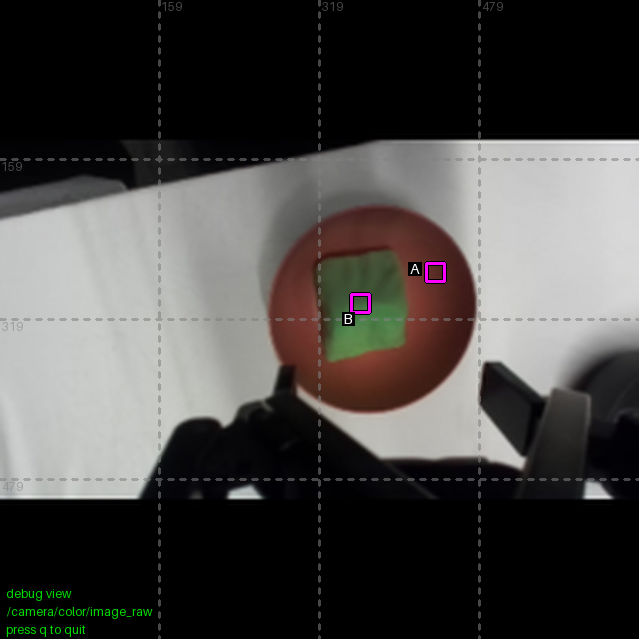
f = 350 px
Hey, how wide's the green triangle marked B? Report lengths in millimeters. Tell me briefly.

The true width of the green triangle marked B is 73 mm.

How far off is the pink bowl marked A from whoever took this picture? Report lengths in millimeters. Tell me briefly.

The z-distance from the camera to the pink bowl marked A is 312 mm.

